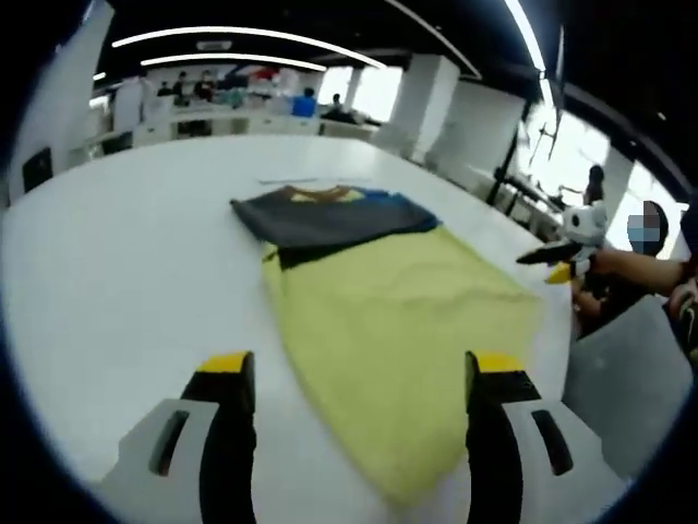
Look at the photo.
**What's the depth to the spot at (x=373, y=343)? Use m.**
approx. 0.178 m

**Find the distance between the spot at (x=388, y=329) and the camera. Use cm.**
approx. 19.4 cm

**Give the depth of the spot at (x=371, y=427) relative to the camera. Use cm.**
approx. 12.1 cm

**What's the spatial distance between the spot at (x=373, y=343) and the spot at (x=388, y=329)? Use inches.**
approx. 0.9 in

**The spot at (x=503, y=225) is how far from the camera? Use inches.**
approx. 23.2 in

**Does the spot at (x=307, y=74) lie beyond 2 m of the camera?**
yes

